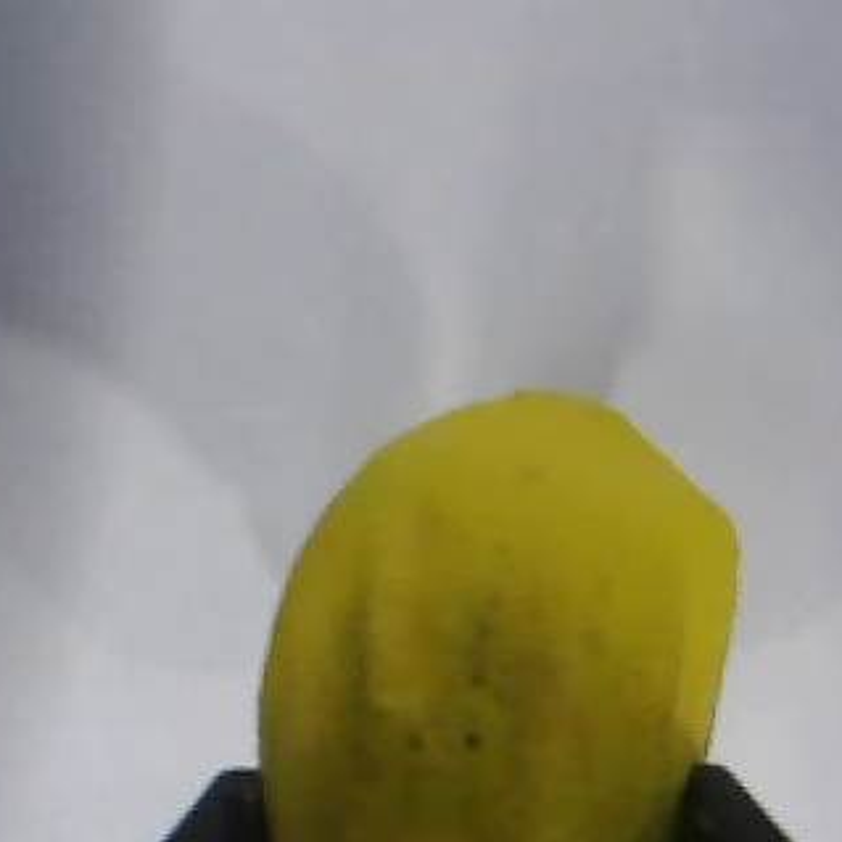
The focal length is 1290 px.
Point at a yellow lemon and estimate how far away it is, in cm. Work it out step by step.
Location: (500, 647)
Opposite edges: (262, 714), (679, 794)
Size in the image = √((679 - 262)² + (794 - 714)²) = 425 px
Real size ≈ 3.6 cm
Depth = focal length · real size / size in the image = 1290 · 3.6 / 425 = 10.9 cm
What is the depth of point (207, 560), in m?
0.175
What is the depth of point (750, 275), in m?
0.161
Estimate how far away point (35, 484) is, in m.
0.172
